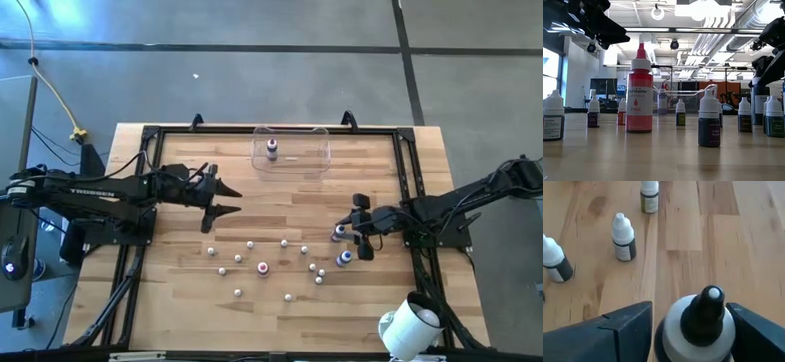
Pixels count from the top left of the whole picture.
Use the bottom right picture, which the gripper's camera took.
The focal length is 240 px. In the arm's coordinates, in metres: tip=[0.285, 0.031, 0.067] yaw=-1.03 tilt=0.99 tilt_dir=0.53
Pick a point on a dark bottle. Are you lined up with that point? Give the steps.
Dark bottle: pixel (696, 333)
Where the gripper would land if lowered straight down: (683, 360)
Error right in the picture ≈ -0.001 m
Error up in the picture ≈ -0.018 m, ignoring height (the point only appears above the landing spot because of the viewpoint)
Picture right, in the arm's axes = (cos(yaw), sin(yaw)) = (cos(-1.03), sin(-1.03)) = (0.515, -0.857)
Picture up, in the arm's axes = (-sin(yaw), cos(yaw)) = (0.857, 0.515)
Move = error right × picture right + error up × picture up = -0.001 × (0.515, -0.857) + (-0.018) × (0.857, 0.515) = (-0.016, -0.008) m
Goal = tip + move = (0.285, 0.031) + (-0.016, -0.008) = (0.269, 0.023) m
Length of the move = √((-0.016)² + (-0.008)²) = 0.018 m
Lined up (within 0.02 m)? 0.018 < 0.02, so yes
